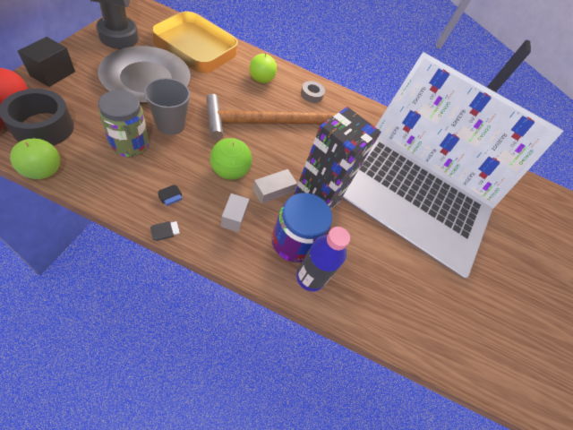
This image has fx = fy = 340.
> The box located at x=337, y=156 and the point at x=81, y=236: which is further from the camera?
the point at x=81, y=236
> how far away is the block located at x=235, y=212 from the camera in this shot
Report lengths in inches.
approx. 23.3 inches
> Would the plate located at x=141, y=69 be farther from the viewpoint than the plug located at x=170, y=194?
yes
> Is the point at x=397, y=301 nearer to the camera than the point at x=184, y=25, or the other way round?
the point at x=397, y=301
